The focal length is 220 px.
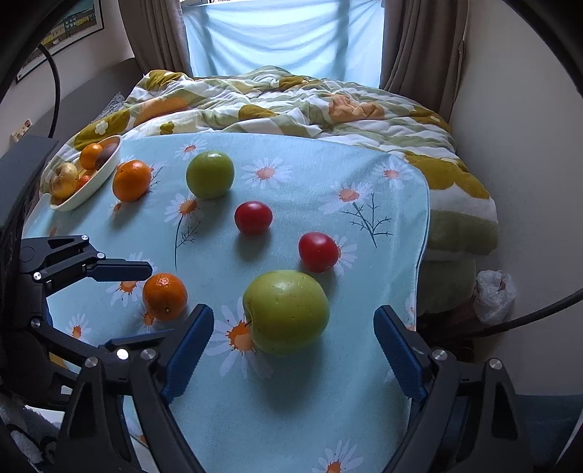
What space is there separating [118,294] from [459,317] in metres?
0.741

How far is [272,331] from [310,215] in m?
0.127

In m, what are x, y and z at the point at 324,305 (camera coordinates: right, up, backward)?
(0.019, -0.034, -0.130)

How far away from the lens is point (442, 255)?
1.223ft

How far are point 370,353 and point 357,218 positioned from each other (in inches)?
5.02

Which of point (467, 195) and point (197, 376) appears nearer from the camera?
point (197, 376)

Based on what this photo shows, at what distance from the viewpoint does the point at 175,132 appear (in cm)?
67.0

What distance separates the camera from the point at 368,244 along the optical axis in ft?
0.642

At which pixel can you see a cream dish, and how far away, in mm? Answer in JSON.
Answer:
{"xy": [109, 171], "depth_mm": 268}

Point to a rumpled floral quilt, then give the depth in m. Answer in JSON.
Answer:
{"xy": [291, 102], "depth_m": 0.766}

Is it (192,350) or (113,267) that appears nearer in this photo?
(192,350)

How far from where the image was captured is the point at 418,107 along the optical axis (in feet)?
2.455

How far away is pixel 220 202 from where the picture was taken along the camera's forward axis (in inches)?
9.01

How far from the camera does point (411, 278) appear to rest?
0.427ft

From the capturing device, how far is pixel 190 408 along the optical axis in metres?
0.124

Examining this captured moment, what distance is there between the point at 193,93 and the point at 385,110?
80.8 centimetres

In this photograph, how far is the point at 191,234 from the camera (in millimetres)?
208

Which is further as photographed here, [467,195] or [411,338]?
[467,195]

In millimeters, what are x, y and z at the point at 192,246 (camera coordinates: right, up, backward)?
(-96, 2, -201)
